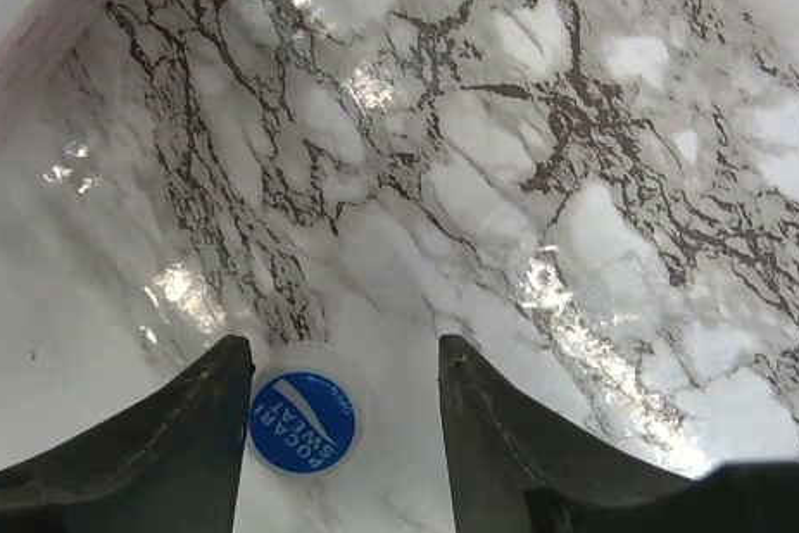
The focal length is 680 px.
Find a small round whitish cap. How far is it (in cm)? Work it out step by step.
Location: (309, 395)
Opposite edges: (301, 474), (317, 344)
Size in the image = sqrt((317 - 301)^2 + (474 - 344)^2) = 131 px
Actual size ≈ 3.4 cm
Depth = focal length * actual size / size in the image = 680 * 3.4 / 131 = 17.6 cm
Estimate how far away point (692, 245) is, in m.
0.161
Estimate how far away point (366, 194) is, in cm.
16.1
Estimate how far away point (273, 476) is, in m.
0.173
